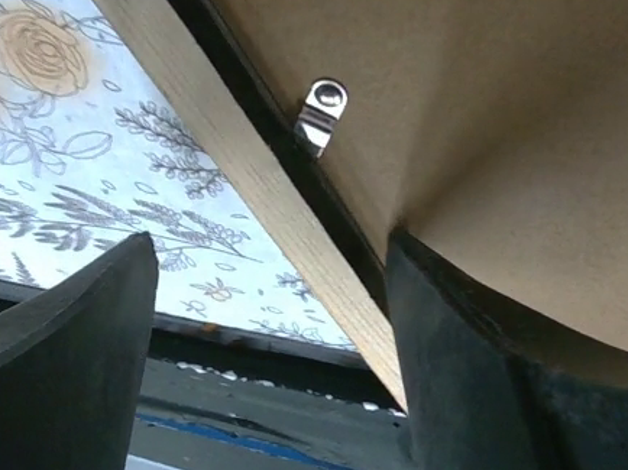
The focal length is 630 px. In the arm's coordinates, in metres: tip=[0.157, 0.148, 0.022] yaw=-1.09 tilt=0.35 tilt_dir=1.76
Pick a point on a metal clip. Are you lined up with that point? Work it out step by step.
Metal clip: pixel (320, 113)
Where the gripper would land: (274, 237)
Offset right in the picture ≈ 0.007 m
Offset up in the picture ≈ 0.036 m
Picture right, in the arm's axes = (cos(yaw), sin(yaw)) = (cos(-1.09), sin(-1.09)) = (0.462, -0.887)
Picture up, in the arm's axes = (-sin(yaw), cos(yaw)) = (0.887, 0.462)
Move = offset right × picture right + offset up × picture up = 0.007 × (0.462, -0.887) + 0.036 × (0.887, 0.462) = (0.035, 0.010) m
New position = tip + move = (0.157, 0.148) + (0.035, 0.010) = (0.192, 0.158) m
Distance to move = √(0.035² + 0.010²) = 0.036 m
Lined up (within 0.02 m)? 0.036 ≥ 0.02, so no
